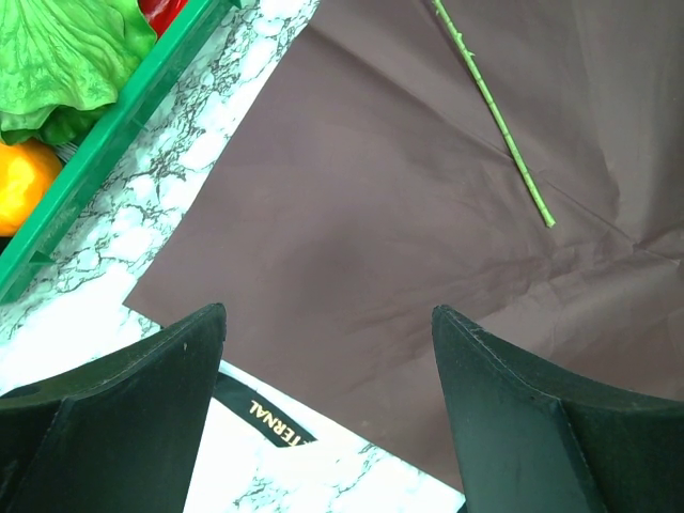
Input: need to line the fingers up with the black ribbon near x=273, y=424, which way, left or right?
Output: Left.
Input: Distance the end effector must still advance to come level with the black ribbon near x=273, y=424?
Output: Around 4cm.
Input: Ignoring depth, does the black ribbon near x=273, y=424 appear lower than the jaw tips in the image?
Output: Yes.
